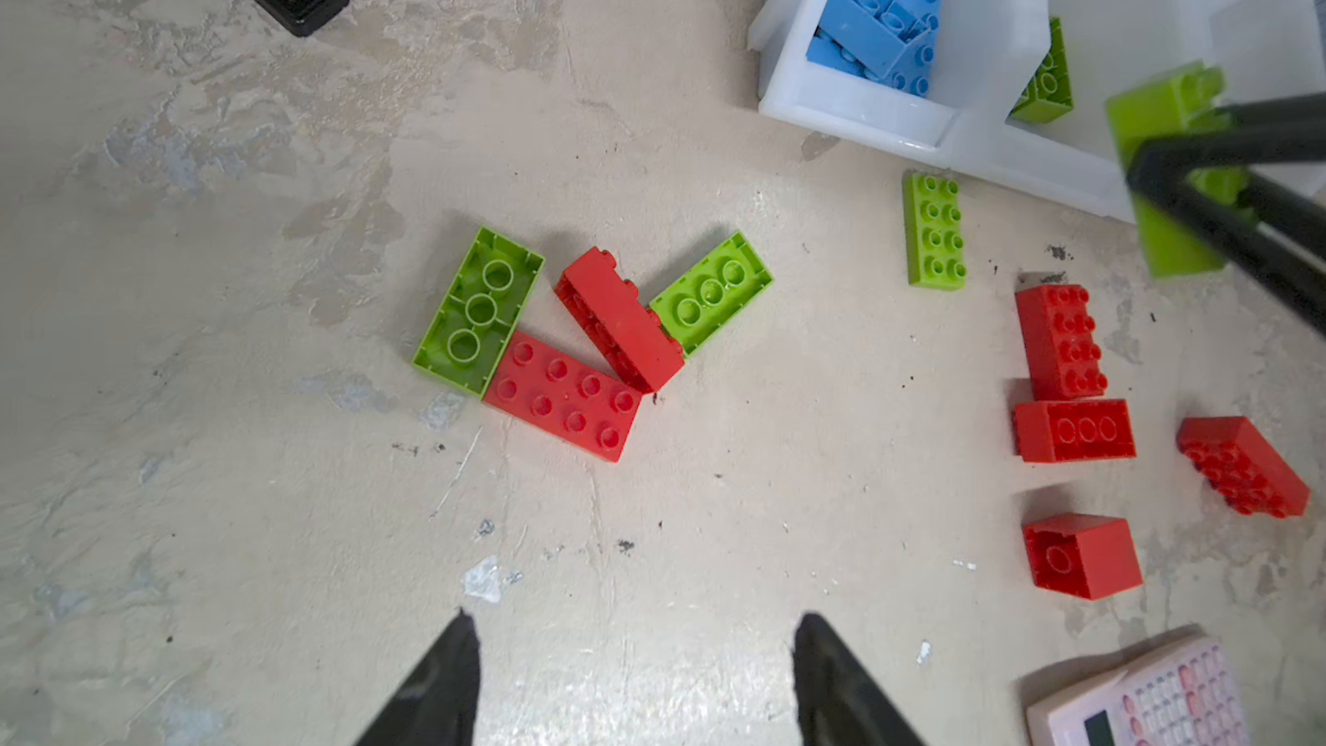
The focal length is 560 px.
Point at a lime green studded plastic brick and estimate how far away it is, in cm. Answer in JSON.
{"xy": [463, 346], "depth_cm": 23.9}
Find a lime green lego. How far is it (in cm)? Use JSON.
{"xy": [937, 269], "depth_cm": 32.4}
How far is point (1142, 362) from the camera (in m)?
0.37
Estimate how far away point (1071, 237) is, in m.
0.38
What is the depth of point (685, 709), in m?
0.25
